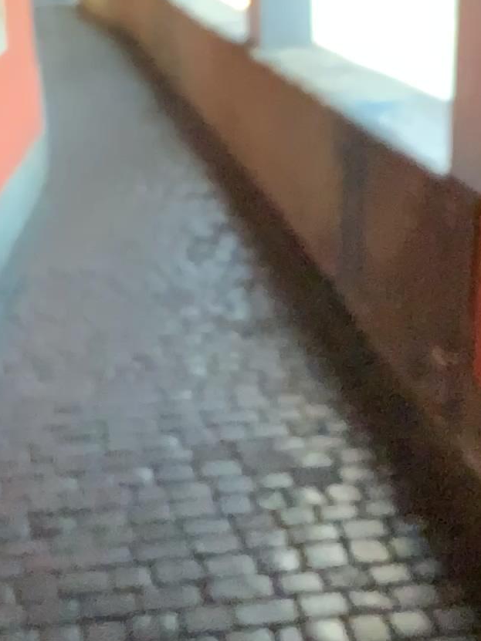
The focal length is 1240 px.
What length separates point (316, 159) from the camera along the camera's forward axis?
446cm

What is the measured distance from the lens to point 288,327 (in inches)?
152

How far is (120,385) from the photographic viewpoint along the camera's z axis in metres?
3.47

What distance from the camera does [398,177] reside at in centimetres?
351

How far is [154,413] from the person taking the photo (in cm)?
330

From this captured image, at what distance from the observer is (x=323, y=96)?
4527 millimetres

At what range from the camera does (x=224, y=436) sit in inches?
124

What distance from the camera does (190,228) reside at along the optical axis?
464 cm

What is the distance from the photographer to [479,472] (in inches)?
112
